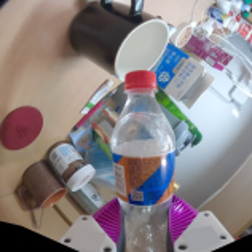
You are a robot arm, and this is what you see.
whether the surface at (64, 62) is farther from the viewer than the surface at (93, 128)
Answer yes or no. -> no
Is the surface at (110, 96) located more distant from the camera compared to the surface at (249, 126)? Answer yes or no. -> no
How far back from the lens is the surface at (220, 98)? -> 19.9 inches or so.
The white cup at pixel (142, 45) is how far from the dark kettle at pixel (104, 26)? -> That's roughly 2.4 inches.
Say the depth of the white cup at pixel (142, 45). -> About 6.2 inches from the camera.
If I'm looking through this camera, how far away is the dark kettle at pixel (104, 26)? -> Approximately 4.5 inches.
